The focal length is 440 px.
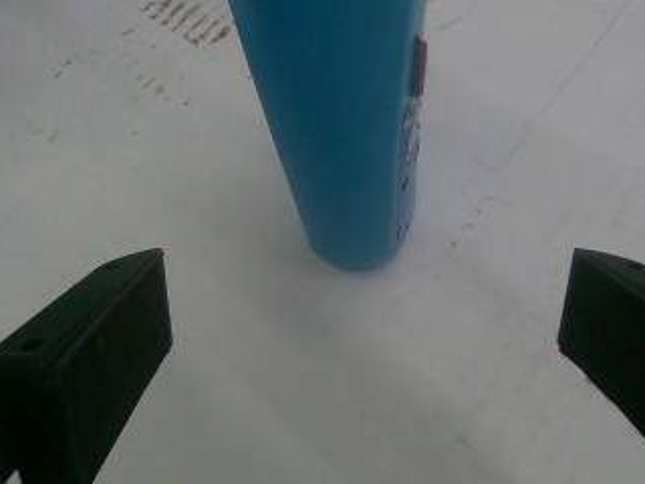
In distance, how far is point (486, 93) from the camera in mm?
264

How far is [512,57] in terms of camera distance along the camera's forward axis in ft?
0.886

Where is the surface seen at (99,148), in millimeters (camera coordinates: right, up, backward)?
(-153, 64, -300)

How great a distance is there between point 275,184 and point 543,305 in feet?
0.528

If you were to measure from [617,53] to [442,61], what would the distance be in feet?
0.334

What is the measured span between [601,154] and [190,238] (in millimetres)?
237

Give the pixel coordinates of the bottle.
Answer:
(341,122)

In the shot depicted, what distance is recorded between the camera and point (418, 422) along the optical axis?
0.206 meters

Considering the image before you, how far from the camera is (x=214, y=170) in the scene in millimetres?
277

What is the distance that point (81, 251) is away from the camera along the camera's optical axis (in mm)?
272

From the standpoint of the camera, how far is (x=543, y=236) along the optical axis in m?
0.228

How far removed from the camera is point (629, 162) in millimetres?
234

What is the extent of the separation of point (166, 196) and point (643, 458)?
0.281m

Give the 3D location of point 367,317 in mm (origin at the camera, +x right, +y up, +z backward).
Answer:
(24, -39, -227)

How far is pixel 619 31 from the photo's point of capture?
0.867 feet
